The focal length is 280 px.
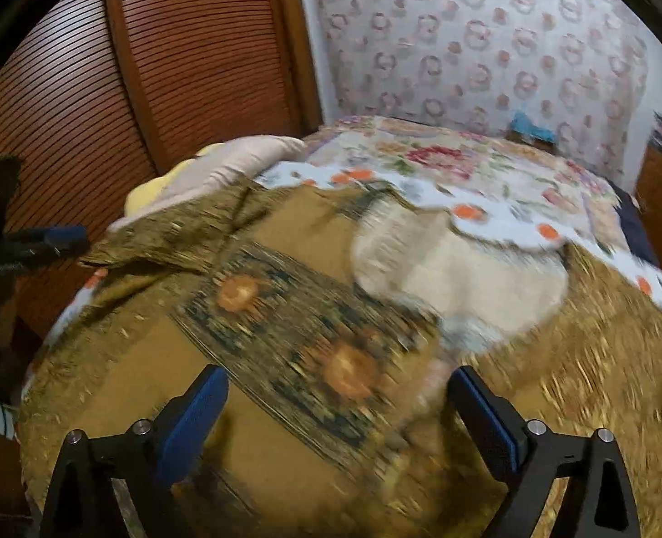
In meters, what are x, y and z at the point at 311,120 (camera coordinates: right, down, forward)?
(-0.104, -0.753, 1.283)

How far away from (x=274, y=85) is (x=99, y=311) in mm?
1145

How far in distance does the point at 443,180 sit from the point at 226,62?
0.88 metres

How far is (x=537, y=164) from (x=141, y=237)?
4.062 feet

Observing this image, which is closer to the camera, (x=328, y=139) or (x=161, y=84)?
(x=161, y=84)

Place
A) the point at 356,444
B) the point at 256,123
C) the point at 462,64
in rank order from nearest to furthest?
the point at 356,444, the point at 256,123, the point at 462,64

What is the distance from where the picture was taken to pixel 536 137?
46.92 inches

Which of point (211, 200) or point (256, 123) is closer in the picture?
point (211, 200)

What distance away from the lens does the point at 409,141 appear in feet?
3.52

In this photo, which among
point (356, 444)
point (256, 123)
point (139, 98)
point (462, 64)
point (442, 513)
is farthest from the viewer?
point (462, 64)

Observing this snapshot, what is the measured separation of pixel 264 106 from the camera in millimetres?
1008

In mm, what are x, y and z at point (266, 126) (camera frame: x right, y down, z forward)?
(-275, -604, 1060)

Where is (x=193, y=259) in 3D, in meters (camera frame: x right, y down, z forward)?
(-0.130, -0.011, 0.243)

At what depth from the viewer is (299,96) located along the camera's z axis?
1137 millimetres

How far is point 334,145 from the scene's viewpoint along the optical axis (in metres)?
1.06

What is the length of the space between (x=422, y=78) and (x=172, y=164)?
1653 millimetres

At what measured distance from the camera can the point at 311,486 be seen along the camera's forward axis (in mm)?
108

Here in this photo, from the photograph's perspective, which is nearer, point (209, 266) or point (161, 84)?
point (209, 266)

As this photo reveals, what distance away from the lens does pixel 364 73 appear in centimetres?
169.3

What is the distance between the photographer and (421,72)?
1486 mm

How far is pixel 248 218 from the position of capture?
10.60 inches

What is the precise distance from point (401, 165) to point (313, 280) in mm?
840

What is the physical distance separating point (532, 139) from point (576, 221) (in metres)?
0.95
